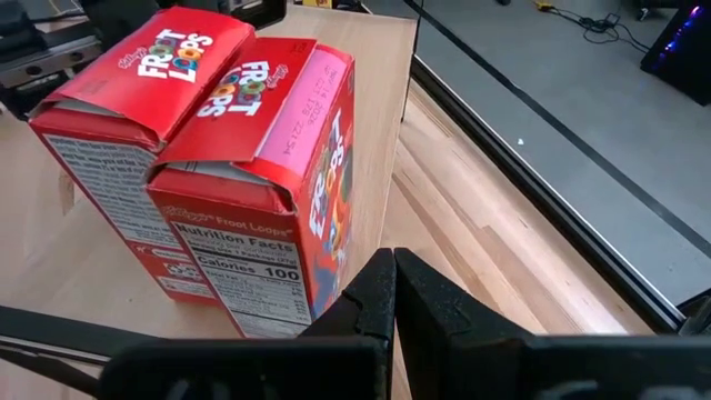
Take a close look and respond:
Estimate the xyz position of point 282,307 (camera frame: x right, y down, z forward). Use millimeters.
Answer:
(-30, 40, 134)

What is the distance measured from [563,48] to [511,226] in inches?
104.67

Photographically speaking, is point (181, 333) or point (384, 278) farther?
point (181, 333)

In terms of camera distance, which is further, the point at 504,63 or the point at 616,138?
the point at 504,63

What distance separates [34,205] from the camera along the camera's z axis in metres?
0.40

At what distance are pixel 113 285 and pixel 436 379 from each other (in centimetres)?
20.3

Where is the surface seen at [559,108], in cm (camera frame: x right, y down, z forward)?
(113.3, -52.9, 205.7)

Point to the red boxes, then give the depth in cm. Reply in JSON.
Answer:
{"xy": [222, 167], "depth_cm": 8.9}

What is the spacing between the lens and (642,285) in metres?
0.37

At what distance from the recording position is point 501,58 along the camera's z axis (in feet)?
7.87

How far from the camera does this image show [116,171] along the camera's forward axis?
10.8cm

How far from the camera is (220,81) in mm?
111

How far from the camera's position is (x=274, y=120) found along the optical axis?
95 millimetres

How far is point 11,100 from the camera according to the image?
0.611 feet

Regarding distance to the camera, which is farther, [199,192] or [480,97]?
[480,97]

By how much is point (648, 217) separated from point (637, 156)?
41.4 centimetres

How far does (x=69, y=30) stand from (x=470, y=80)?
2272 millimetres

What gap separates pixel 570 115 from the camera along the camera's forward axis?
2.02 metres
